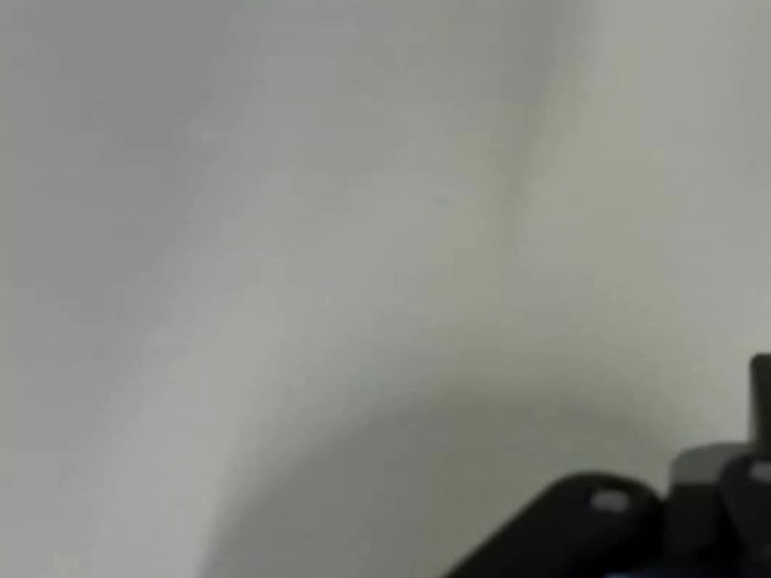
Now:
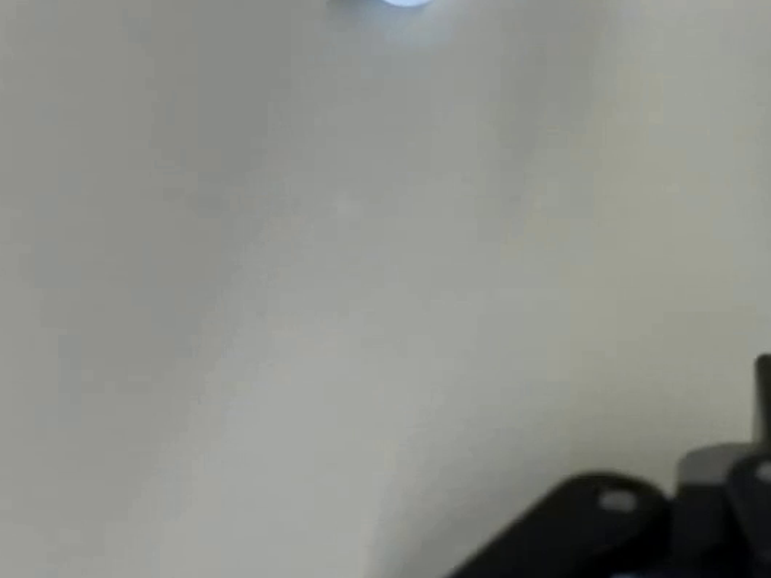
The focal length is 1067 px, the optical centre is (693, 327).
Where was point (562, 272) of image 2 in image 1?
[437, 205]
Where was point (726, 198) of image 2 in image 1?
[614, 130]
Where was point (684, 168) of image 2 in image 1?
[571, 97]
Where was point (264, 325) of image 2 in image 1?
[113, 256]
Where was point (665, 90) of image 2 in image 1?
[554, 16]
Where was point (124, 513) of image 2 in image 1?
out of view
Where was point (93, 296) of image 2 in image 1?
out of view
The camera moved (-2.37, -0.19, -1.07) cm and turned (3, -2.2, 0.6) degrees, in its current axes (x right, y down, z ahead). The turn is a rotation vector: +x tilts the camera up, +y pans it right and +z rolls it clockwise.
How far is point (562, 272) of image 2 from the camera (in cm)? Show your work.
Same point in image 1: (437, 205)
Lens distortion: small
Without the rotation = (437, 205) rotated by (-3, 2.2, -0.6) degrees = (480, 265)
Parallax in x = 480 - 562 = -82 px
Pixels from centre = 480 - 693 = -213 px
Depth = (focal length * move right - pixels from centre * move ahead) / parallax = (1067 * (-2.37) - (-213) * (-1.07)) / (-82) = (-2528.79 - 227.91) / (-82) = -2756.7 / (-82) = 33.6 cm
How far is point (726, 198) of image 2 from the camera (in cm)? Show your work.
Same point in image 1: (614, 130)
Lens distortion: small
Without the rotation = (614, 130) rotated by (-3, 2.2, -0.6) degrees = (654, 188)
Parallax in x = 654 - 726 = -72 px
Pixels from centre = 654 - 693 = -39 px
Depth = (focal length * move right - pixels from centre * move ahead) / parallax = (1067 * (-2.37) - (-39) * (-1.07)) / (-72) = (-2528.79 - 41.73) / (-72) = -2570.52 / (-72) = 35.7 cm
